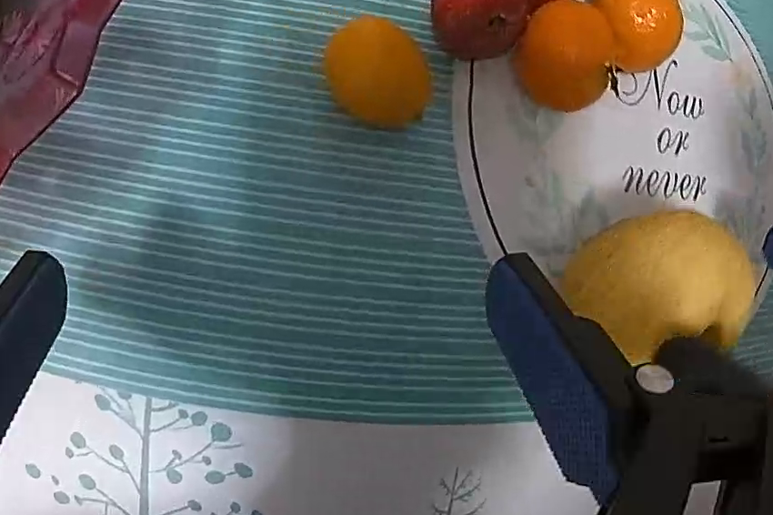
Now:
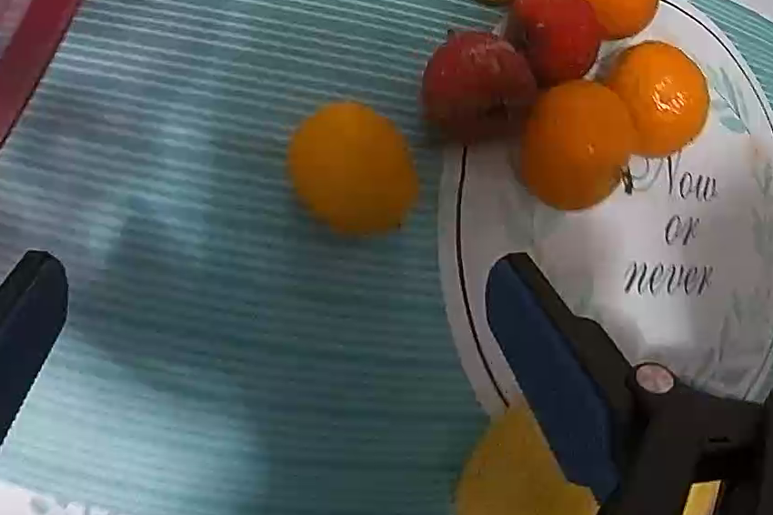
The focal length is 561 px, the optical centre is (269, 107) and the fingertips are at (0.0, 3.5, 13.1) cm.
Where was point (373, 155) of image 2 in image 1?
[393, 60]
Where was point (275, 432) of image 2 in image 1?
[319, 313]
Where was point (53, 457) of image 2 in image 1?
[115, 348]
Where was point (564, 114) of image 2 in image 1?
[554, 26]
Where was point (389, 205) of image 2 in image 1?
[410, 95]
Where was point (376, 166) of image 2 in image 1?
[397, 68]
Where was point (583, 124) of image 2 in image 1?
[571, 34]
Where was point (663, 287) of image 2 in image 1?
[660, 192]
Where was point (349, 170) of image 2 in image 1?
[374, 71]
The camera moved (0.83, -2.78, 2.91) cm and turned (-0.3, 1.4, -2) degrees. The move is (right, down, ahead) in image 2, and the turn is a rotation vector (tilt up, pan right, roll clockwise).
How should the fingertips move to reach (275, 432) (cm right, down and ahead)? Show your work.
Match in image 1: (319, 313)
Lens distortion: too large to triangulate
Depth by eye ≈ 14.0 cm
Right of the camera ≈ 0.2 cm
Down from the camera ≈ 9.2 cm
From the fingertips = (right, down, depth) - fingertips = (0.2, 9.2, 14.0) - (0.0, 3.5, 13.1) = (0.2, 5.7, 0.9) cm
If I closed now, would that point be between the fingertips? no
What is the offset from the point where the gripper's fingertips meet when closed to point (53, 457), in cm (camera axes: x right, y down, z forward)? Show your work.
Match in image 1: (115, 348)
Lens distortion: too large to triangulate
Depth by eye ≈ 13.1 cm
Right of the camera ≈ -6.3 cm
Down from the camera ≈ 10.2 cm
From the fingertips = (right, down, depth) - fingertips = (-6.3, 10.2, 13.1) - (0.0, 3.5, 13.1) = (-6.3, 6.7, 0.0) cm
If I closed now, would that point be between the fingertips? no
